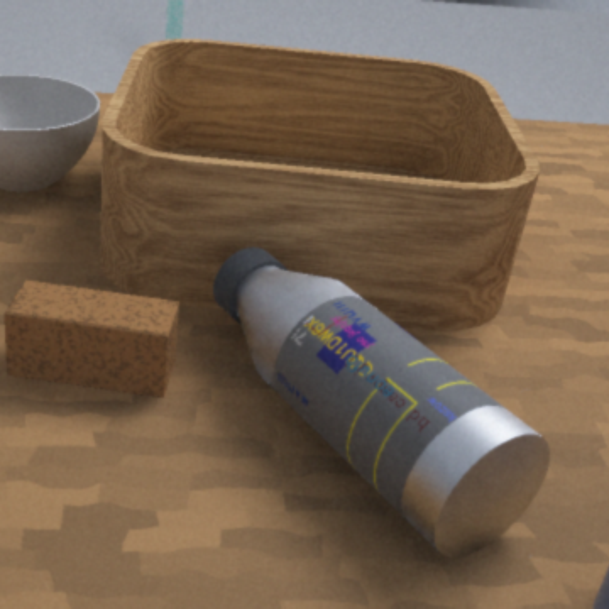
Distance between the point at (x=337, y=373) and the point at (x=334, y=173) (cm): 10.2
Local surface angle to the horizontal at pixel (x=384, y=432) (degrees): 63
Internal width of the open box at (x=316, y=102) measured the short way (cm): 16.2
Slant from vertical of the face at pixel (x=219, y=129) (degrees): 0
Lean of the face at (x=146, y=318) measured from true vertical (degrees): 90
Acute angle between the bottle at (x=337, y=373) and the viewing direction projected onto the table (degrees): 40
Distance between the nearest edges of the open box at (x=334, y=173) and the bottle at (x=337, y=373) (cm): 0.5
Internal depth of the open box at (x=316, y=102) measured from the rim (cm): 6.3
